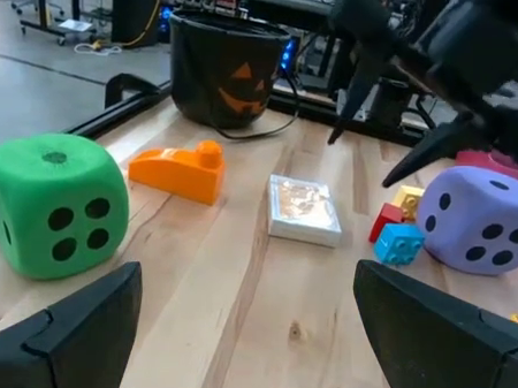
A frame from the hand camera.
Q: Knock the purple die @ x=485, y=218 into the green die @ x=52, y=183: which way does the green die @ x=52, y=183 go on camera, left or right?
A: Left
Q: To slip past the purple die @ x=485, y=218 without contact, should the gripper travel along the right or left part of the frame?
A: Left
